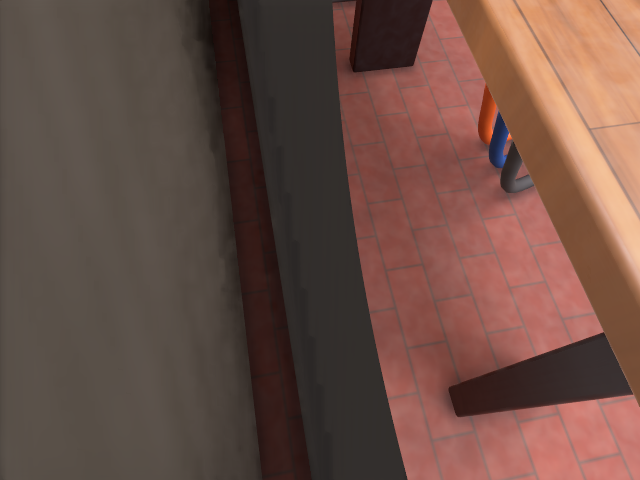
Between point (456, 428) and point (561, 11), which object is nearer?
point (561, 11)

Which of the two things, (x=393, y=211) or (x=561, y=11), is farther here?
(x=393, y=211)

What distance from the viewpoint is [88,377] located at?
0.239 metres

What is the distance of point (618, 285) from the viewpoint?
17.50 inches

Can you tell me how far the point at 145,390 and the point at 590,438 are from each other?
3.991ft

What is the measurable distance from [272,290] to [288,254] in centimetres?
113.1

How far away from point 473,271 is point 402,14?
0.903m

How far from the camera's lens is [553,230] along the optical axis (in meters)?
1.363

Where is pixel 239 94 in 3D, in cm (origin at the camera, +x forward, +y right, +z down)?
(156.6, -30.2, -54.6)

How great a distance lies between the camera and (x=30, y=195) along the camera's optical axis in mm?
209

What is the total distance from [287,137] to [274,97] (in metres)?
0.020

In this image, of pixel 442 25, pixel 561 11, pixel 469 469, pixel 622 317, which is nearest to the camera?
pixel 622 317

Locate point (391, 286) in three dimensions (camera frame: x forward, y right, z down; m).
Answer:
(1.260, 0.216, 0.140)

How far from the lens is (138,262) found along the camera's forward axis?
0.357 meters

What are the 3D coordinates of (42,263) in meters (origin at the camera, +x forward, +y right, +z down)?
(0.210, -0.140, 0.012)

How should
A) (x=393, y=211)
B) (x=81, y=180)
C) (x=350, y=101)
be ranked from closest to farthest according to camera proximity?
(x=81, y=180)
(x=393, y=211)
(x=350, y=101)

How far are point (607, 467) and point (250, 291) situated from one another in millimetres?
1051

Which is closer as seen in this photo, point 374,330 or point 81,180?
point 81,180

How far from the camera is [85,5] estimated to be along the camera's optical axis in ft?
1.067

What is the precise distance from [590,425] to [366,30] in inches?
54.90

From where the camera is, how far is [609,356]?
539 mm

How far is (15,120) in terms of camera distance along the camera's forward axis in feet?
0.676

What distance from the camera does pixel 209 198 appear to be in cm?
86.0
